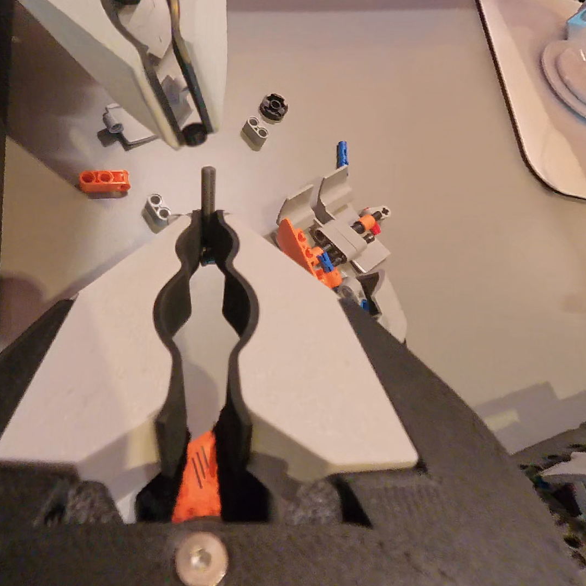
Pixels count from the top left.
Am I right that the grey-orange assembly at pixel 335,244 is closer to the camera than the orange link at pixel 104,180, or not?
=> No.
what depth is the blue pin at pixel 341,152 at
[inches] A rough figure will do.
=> 10 in.
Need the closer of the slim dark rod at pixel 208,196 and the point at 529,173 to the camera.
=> The slim dark rod at pixel 208,196.
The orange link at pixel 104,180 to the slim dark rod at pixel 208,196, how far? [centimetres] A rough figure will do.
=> 9 cm.
